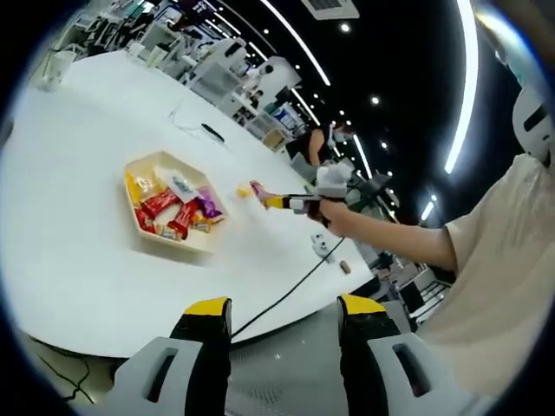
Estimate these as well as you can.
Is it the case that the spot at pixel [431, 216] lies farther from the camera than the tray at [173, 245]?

Yes

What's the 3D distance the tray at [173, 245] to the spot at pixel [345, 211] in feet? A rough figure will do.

1 ft

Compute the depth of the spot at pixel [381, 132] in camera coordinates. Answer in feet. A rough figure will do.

12 ft

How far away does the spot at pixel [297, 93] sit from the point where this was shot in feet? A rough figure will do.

15 ft

